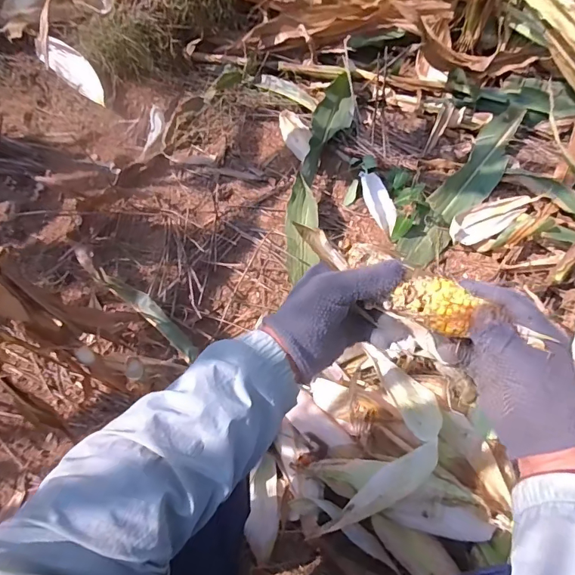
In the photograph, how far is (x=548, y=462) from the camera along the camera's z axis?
11.40 inches

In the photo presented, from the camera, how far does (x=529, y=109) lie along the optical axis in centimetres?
114.0

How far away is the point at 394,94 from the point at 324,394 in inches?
35.23

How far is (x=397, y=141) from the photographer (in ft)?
3.613

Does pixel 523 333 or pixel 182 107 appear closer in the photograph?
pixel 523 333

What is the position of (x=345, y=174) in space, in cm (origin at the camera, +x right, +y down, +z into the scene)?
(13.9, -26.9, 102.9)

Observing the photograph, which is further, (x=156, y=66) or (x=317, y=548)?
(x=156, y=66)

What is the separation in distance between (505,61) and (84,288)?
127.2cm

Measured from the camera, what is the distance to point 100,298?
2.839ft

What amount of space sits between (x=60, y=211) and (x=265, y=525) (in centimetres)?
79.6

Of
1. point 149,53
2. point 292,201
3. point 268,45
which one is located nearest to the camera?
point 292,201

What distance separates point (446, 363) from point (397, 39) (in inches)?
45.50

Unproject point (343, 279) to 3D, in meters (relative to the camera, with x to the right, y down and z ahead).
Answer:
(0.042, -0.006, 0.323)

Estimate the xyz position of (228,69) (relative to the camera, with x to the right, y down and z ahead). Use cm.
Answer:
(-15.7, -57.9, 115.9)

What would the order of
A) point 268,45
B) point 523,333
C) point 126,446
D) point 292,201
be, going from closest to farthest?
1. point 126,446
2. point 523,333
3. point 292,201
4. point 268,45

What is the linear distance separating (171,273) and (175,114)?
0.466 meters

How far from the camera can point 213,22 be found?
1.198 metres

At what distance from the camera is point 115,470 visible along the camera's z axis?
9.74 inches

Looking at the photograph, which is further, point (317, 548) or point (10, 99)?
point (10, 99)

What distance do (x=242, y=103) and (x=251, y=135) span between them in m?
0.093

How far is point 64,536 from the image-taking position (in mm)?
222

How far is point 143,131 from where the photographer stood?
1100 millimetres

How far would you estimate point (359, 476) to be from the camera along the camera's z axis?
2.100 ft
